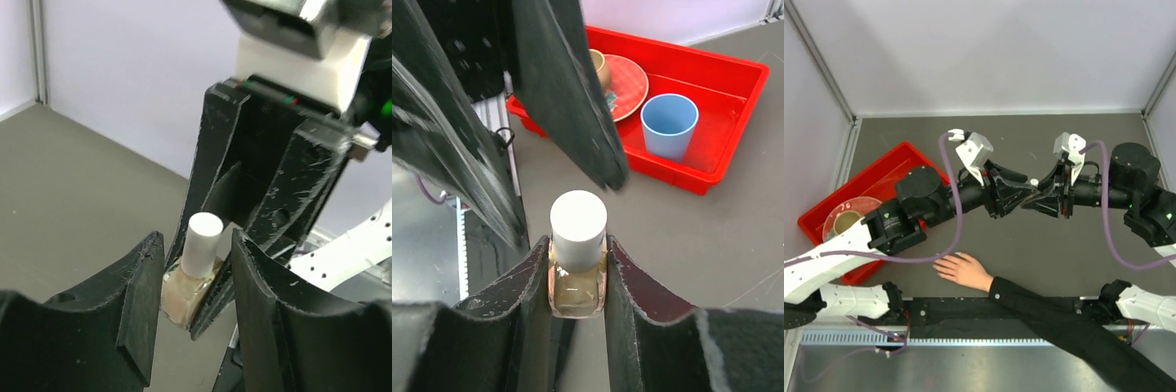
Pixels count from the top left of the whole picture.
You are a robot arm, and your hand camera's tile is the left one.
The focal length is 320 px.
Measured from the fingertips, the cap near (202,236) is 1.1 centimeters away.
